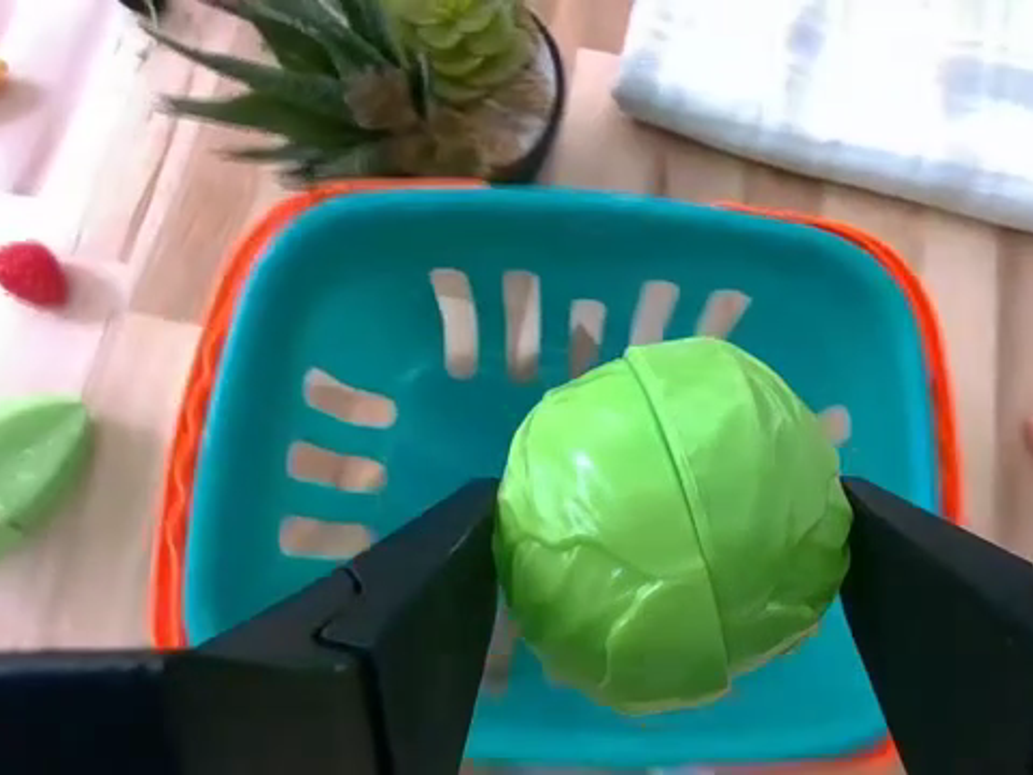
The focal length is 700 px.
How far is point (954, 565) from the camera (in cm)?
7.6
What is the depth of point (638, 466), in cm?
8.6
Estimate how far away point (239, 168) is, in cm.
32.3
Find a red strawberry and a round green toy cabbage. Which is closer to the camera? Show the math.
Red strawberry: at (24, 268), depth ≈ 28.4 cm
Round green toy cabbage: at (676, 517), depth ≈ 8.4 cm
Compare the depths: 8.4 < 28.4
Closer: round green toy cabbage
